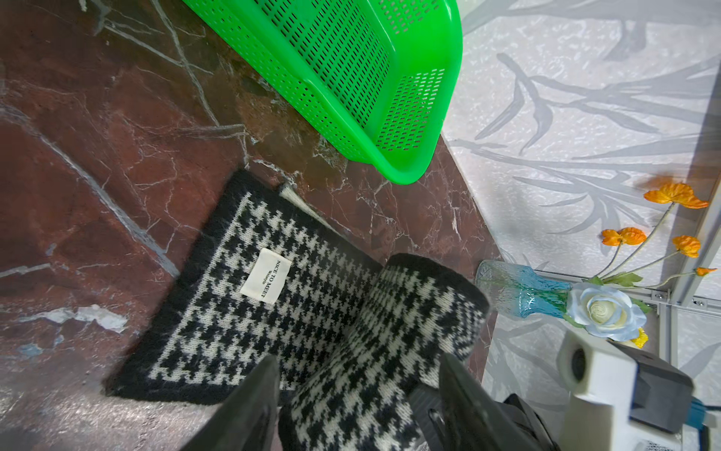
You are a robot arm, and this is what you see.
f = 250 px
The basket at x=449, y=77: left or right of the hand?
right
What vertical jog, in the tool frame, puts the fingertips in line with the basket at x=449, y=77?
100 millimeters up
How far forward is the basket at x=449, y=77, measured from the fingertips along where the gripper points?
334 millimeters
